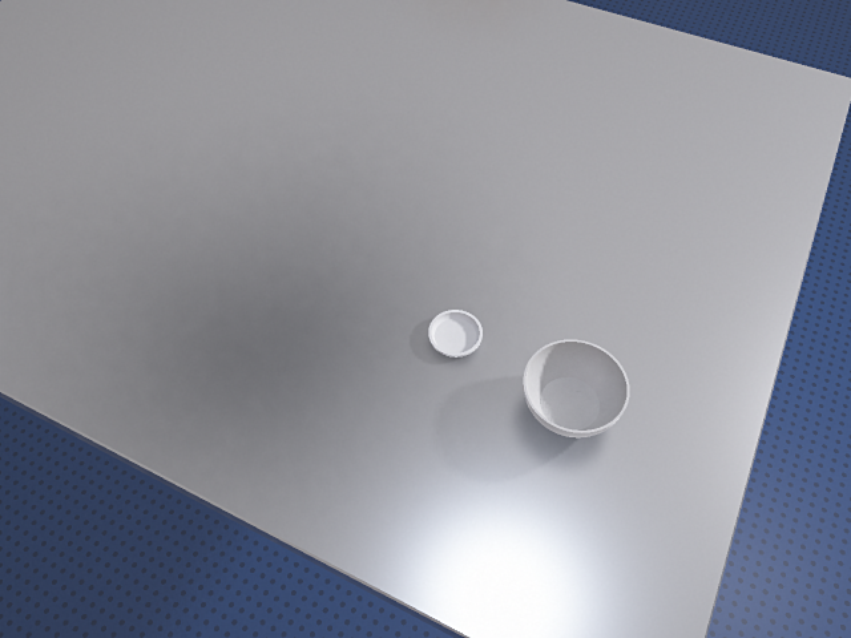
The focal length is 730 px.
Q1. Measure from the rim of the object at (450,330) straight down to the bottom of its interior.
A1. about 0.8 centimeters

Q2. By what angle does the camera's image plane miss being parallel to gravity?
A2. about 57°

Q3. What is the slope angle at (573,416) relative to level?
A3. about 0°

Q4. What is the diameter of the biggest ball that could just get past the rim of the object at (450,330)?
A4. about 5.1 centimeters

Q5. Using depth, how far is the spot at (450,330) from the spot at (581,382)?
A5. about 14.7 centimeters

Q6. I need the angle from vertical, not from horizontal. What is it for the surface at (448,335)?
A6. about 90°

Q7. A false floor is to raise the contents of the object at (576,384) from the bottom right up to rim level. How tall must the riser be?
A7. about 4.0 centimeters

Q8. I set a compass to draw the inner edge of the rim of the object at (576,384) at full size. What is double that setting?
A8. about 9.5 centimeters

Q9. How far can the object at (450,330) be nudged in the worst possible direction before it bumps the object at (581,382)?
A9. about 6.5 centimeters

